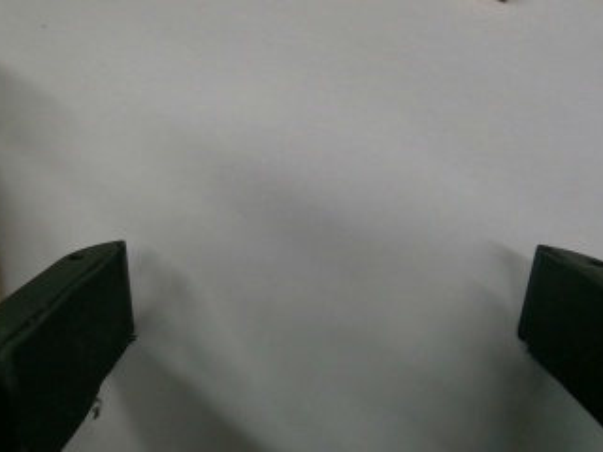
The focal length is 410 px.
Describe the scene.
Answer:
Two dark gripper fingers reach in from the left and right edges over a plain, pale grey surface. Soft shadows fall across the surface, and a small dark bit of something shows at the top edge towards the right.
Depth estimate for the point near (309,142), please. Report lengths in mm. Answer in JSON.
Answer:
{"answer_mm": 129}
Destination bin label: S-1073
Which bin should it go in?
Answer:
Bin S-1073.
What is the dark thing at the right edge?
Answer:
It looks like one of the gripper's own fingers.
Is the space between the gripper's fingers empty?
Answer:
Yes, nothing is between them.
